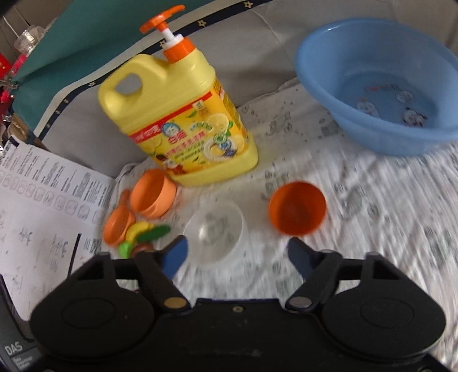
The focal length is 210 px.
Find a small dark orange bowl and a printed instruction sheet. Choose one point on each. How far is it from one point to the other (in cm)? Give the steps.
Small dark orange bowl: at (298, 204), depth ≈ 25.0 cm
Printed instruction sheet: at (54, 202), depth ≈ 43.2 cm
Difference in the image plane ≈ 58.5 cm
Depth difference = 43.2 − 25.0 = 18.2 cm
Straight-line distance = √(difference in the image plane² + depth difference²) = √(58.5² + 18.2²) = 61.3 cm
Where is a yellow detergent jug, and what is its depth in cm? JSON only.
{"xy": [182, 118], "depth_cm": 23.7}
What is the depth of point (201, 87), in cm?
21.0
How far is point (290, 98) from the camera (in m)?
0.328
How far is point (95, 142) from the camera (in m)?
0.471
